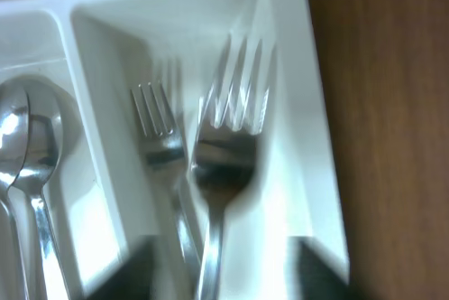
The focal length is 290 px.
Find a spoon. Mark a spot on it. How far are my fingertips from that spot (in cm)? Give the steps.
Where the fingertips would meet: at (222, 250), depth ≈ 9.5 cm
Spoon: at (46, 128), depth ≈ 17.4 cm
Ahead = object depth − fingertip depth = 17.4 − 9.5 = 7.9 cm
Right of the fingertips ≈ -10.5 cm
Down from the fingertips ≈ -4.3 cm
Total distance = √(ahead² + right² + down²) = √(7.9² + (-10.5)² + (-4.3)²) = 13.8 cm
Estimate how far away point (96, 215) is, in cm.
19.1
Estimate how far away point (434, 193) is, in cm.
23.9
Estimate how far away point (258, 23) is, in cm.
16.6
